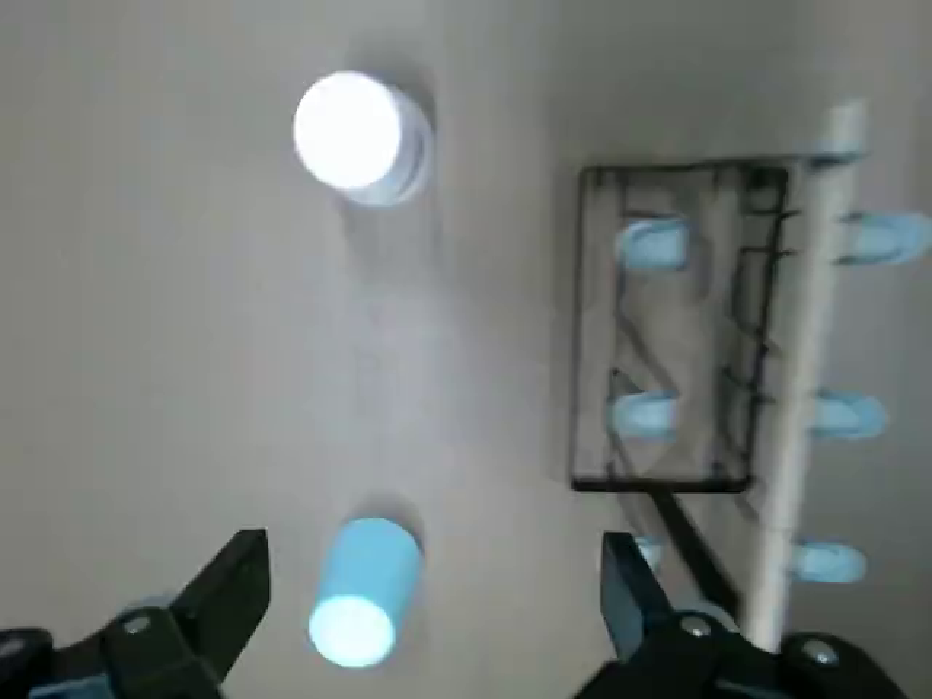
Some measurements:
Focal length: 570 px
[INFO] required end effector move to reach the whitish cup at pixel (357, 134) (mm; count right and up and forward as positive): -52, 148, 156
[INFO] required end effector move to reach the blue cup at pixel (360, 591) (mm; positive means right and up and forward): -65, -128, 195
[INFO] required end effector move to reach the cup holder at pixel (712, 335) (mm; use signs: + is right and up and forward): 175, 35, 248
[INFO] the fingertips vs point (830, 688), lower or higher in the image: higher
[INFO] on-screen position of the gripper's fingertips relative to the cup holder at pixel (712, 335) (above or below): below
